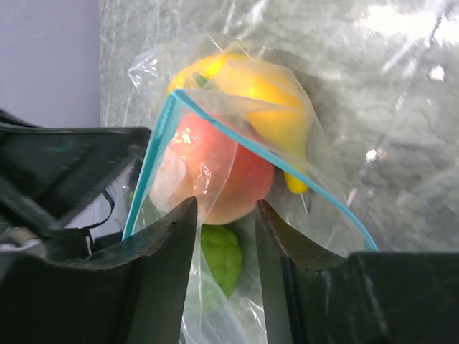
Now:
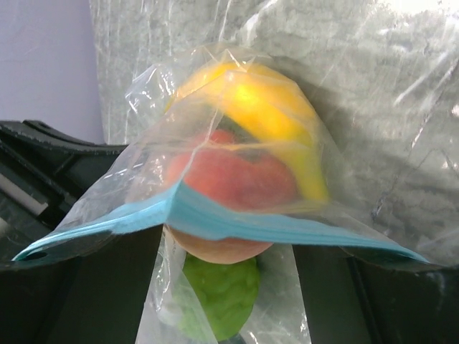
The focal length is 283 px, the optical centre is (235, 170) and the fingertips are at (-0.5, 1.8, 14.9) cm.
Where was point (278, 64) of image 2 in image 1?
[280, 44]
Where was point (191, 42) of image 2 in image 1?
[199, 28]
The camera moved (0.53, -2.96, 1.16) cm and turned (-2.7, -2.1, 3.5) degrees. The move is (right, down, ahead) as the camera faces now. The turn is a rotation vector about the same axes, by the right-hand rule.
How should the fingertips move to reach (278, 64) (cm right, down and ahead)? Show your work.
Same point in image 1: (280, 44)
Lens distortion: small
With the camera's turn undone = (280, 44) rotated by (2.7, 2.1, -3.5) degrees = (283, 24)
Parallax in y = 24 - 64 = -40 px
Pixels from centre = 24 - 170 = -146 px
Depth = (focal length · move down - pixels from centre · move ahead) / parallax = (283 · (-2.96) - (-146) · 1.16) / (-40) = (-837.68 - (-169.36)) / (-40) = -668.32 / (-40) = 16.7 cm
Right of the camera = (x - centre x) · depth / focal length = (278 - 235) · 16.7 / 283 = 2.5 cm
Down from the camera = (y - centre y) · depth / focal length = (64 - 170) · 16.7 / 283 = -6.3 cm
From the fingertips = (right, down, depth) - fingertips = (2.5, -6.3, 16.7) - (-0.5, 1.8, 14.9) = (3.0, -8.1, 1.8) cm
If I closed now, would that point be between the fingertips? no
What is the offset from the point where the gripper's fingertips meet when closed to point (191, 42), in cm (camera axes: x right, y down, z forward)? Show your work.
Same point in image 1: (199, 28)
Lens distortion: small
With the camera's turn undone = (199, 28) rotated by (2.7, 2.1, -3.5) degrees = (200, 14)
Parallax in y = 14 - 42 = -28 px
Pixels from centre = 14 - 170 = -156 px
Depth = (focal length · move down - pixels from centre · move ahead) / parallax = (283 · (-2.96) - (-156) · 1.16) / (-28) = (-837.68 - (-180.96)) / (-28) = -656.72 / (-28) = 23.5 cm
Right of the camera = (x - centre x) · depth / focal length = (191 - 235) · 23.5 / 283 = -3.7 cm
Down from the camera = (y - centre y) · depth / focal length = (42 - 170) · 23.5 / 283 = -10.6 cm
From the fingertips = (right, down, depth) - fingertips = (-3.7, -10.6, 23.5) - (-0.5, 1.8, 14.9) = (-3.2, -12.4, 8.6) cm
If I closed now, would that point be between the fingertips? no
